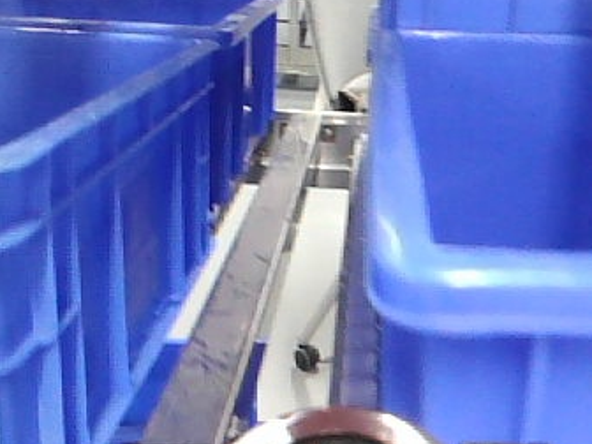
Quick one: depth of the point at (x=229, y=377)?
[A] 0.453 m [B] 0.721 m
[A]
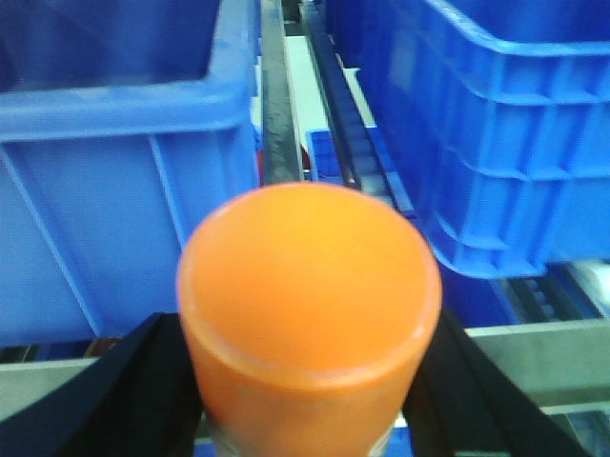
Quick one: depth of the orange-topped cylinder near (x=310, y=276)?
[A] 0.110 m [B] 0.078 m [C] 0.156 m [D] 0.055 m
[B]
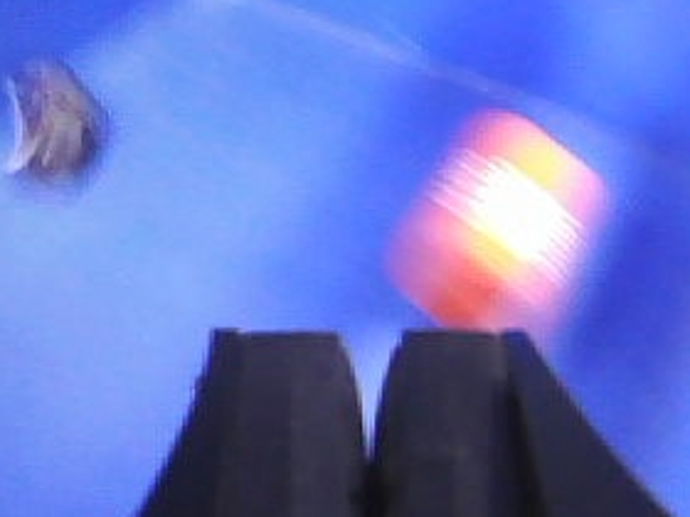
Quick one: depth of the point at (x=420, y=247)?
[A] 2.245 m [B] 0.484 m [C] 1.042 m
[B]
